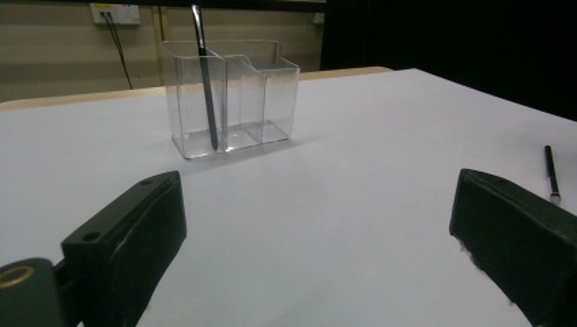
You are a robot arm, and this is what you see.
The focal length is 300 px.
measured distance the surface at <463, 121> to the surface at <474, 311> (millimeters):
354
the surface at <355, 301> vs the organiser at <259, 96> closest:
surface at <355, 301>
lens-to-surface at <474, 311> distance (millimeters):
188
